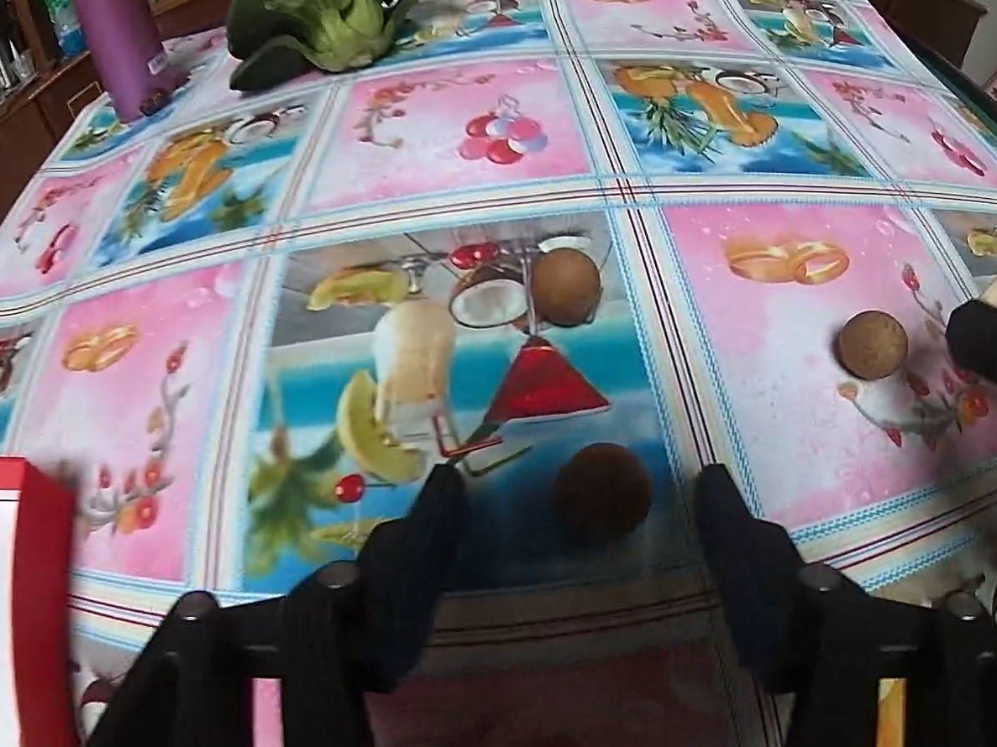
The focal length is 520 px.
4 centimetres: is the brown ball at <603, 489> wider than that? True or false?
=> False.
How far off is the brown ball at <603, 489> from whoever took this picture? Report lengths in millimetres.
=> 110 millimetres.
